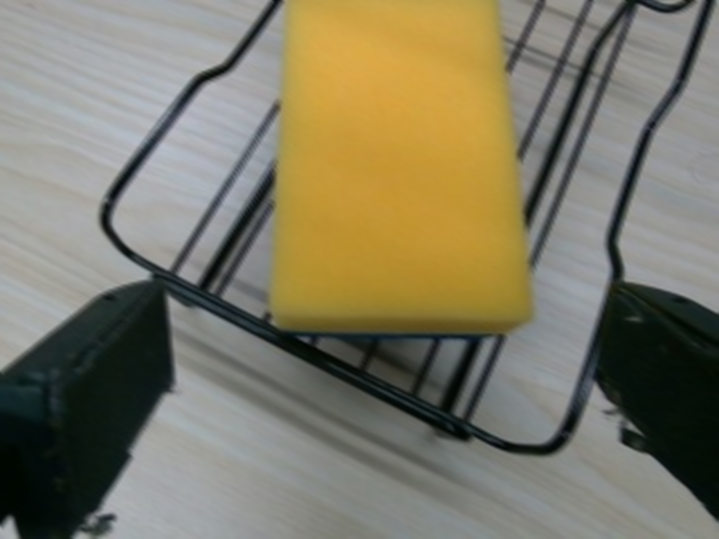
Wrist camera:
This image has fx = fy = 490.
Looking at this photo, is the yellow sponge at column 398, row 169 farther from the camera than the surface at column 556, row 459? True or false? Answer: False.
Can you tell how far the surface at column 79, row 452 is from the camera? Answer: About 2.4 in.
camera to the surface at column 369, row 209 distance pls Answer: About 5.3 in.
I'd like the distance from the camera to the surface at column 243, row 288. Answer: About 7.7 in.
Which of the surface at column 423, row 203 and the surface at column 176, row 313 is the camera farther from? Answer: The surface at column 176, row 313.
